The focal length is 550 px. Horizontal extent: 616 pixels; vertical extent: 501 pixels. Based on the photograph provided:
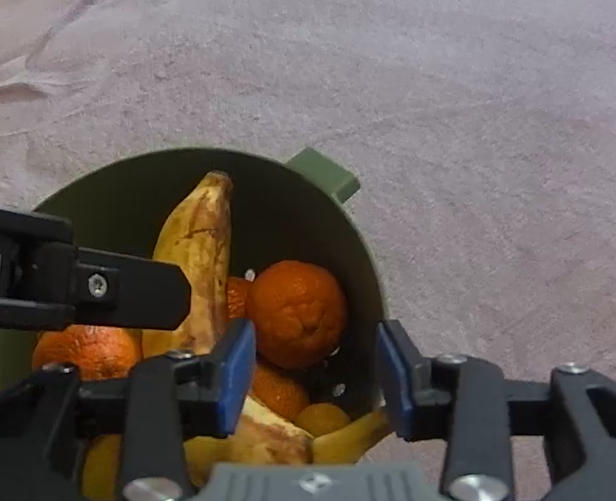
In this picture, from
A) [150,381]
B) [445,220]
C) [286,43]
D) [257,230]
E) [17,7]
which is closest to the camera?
[150,381]

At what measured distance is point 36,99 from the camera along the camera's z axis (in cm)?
44.8

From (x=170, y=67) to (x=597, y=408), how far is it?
0.430 meters

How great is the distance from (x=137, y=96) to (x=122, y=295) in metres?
0.339

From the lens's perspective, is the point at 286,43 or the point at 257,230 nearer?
the point at 257,230

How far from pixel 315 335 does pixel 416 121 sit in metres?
0.188

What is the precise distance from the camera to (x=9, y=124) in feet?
1.411

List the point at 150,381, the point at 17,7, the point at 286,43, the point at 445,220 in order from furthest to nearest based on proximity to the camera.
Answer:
the point at 17,7, the point at 286,43, the point at 445,220, the point at 150,381

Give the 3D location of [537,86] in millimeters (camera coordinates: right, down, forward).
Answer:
(162, -113, 355)

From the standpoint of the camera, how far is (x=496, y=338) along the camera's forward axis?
255 millimetres

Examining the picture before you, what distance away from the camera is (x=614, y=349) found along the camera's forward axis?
0.776 feet

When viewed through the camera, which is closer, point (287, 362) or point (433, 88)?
point (287, 362)

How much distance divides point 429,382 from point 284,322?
12.2 cm

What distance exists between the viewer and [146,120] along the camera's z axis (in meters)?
0.396

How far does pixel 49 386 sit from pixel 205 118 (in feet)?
1.071

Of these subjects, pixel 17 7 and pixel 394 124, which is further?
pixel 17 7

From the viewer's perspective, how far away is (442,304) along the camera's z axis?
0.889 ft

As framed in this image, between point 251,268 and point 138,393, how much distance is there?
0.656 ft

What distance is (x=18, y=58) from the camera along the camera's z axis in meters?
0.508

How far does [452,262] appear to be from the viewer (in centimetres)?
28.4

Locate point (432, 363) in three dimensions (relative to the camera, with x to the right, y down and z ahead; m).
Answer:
(0.024, 0.022, 0.105)

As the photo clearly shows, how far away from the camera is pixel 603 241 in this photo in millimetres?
272

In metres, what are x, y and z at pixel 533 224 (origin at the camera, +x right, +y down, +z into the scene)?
(0.124, -0.013, 0.289)
